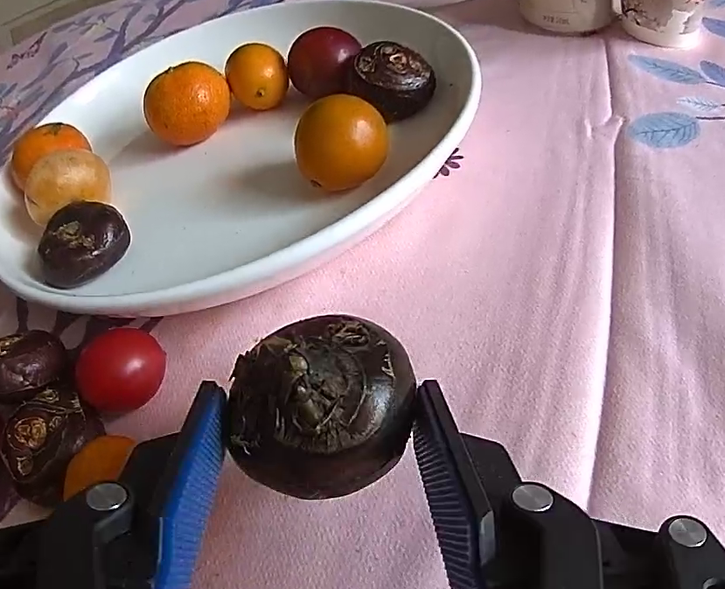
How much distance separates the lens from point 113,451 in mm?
134

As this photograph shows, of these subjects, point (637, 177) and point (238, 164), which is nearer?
point (637, 177)

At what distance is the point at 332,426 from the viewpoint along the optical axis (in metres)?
0.10

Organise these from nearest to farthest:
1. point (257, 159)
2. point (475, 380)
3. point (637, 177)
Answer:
point (475, 380)
point (637, 177)
point (257, 159)

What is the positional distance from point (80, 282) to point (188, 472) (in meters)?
0.14

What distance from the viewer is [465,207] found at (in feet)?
0.69

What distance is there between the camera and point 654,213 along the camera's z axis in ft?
0.61

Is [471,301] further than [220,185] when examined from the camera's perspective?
No

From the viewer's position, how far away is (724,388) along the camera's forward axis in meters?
0.14

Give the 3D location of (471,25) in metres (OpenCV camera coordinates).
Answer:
(0.076, -0.177, 0.322)

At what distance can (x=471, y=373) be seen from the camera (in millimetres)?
164

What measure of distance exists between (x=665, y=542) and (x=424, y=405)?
0.06 meters

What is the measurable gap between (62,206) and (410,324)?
161 mm

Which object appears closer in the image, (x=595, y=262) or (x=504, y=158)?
(x=595, y=262)

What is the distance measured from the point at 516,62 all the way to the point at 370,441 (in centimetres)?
25.2

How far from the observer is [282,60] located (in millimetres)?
263

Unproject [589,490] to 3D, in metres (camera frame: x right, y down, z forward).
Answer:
(0.062, 0.054, 0.131)

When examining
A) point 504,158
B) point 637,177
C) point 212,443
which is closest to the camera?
point 212,443

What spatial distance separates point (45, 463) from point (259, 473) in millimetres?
85

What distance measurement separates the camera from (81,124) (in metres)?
0.29

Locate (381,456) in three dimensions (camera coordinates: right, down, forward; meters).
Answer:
(0.004, 0.034, 0.109)

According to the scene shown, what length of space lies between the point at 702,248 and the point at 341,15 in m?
0.24

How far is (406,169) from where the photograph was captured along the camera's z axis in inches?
8.40
